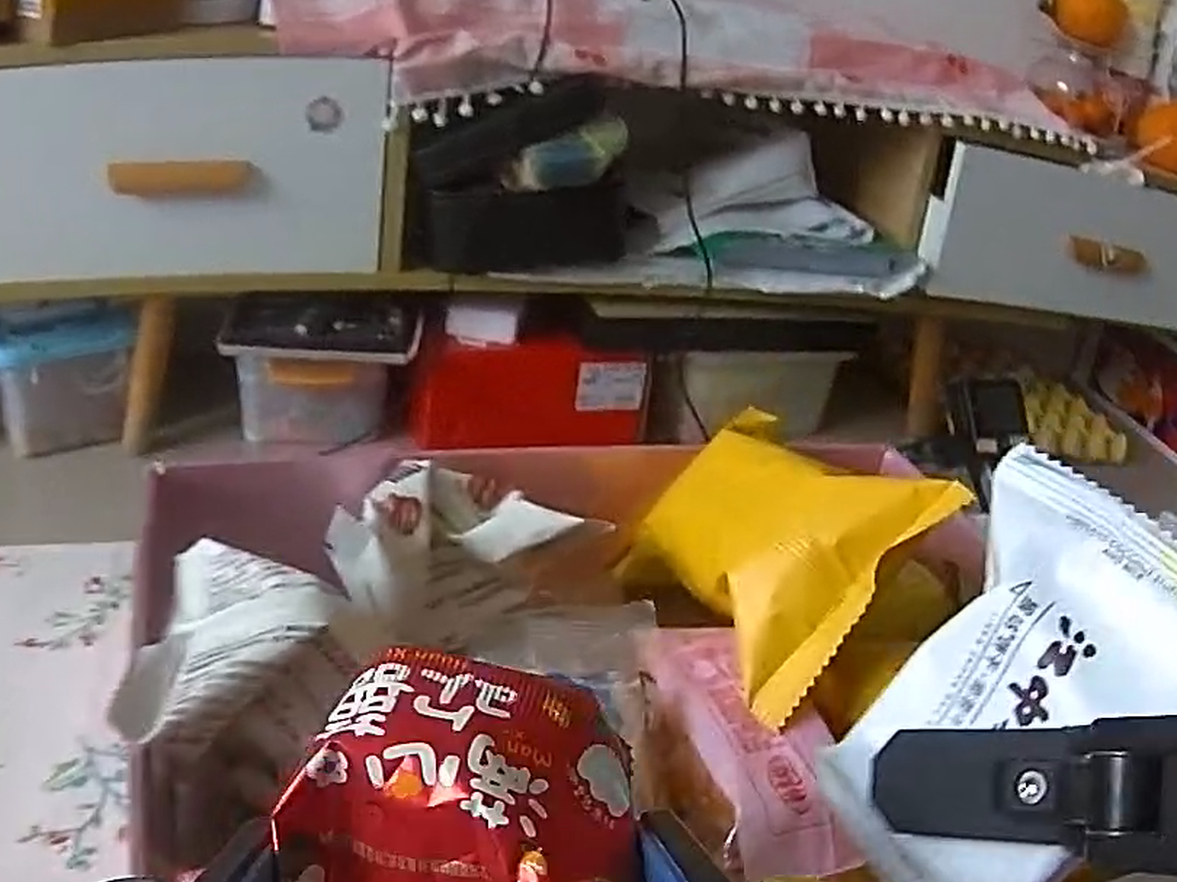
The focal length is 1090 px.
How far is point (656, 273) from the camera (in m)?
0.973
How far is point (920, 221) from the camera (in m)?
1.005
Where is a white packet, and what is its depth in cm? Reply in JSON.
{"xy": [1093, 618], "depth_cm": 16.0}
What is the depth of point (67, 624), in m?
0.314
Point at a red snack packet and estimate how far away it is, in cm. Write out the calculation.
Location: (464, 795)
Edge pixels: (296, 773), (629, 808)
Size in the image = sqrt((629 - 296)^2 + (808 - 773)^2) = 335 px
True size: about 4.2 cm
Distance from the camera = focal length * true size / size in the image = 1090 * 4.2 / 335 = 13.7 cm
